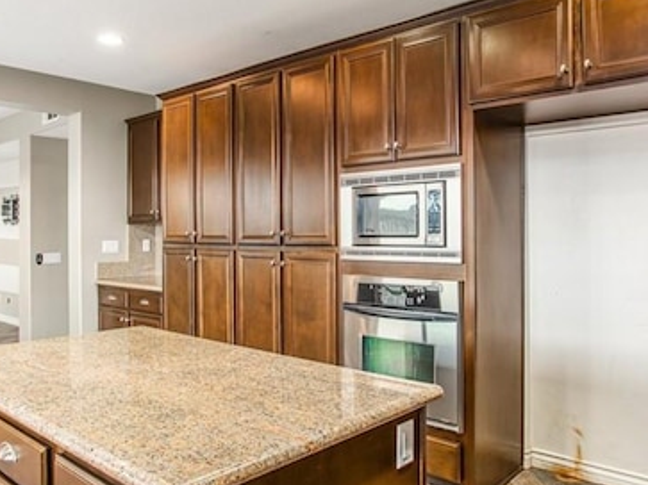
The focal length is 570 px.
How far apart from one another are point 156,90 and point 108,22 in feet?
5.24

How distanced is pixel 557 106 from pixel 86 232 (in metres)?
3.80

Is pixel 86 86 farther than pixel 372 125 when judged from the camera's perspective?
Yes

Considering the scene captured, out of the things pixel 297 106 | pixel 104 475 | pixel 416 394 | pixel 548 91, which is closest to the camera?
pixel 104 475

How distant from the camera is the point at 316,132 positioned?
3350 millimetres

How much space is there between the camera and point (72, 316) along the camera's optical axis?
16.0 ft

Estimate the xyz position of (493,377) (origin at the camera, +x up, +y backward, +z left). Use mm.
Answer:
(-680, -2854, -859)

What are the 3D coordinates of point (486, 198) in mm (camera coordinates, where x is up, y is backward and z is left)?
(213, -2776, -796)

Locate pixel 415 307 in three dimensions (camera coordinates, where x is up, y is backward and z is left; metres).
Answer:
(-0.33, -2.88, -0.46)

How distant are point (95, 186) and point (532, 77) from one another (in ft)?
12.1

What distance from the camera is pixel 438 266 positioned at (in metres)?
2.80

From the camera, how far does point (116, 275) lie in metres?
5.04

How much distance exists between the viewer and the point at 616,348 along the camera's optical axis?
113 inches

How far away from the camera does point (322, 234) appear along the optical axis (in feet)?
10.9

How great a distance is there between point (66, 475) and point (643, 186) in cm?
271

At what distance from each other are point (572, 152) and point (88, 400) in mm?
2585

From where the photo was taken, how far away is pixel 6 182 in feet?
28.0

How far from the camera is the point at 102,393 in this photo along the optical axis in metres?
1.53

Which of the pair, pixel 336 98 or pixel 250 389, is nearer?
pixel 250 389

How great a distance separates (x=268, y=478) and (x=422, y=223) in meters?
1.90

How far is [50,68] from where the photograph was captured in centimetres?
426

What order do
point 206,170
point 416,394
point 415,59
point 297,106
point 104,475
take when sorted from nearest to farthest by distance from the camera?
point 104,475 < point 416,394 < point 415,59 < point 297,106 < point 206,170
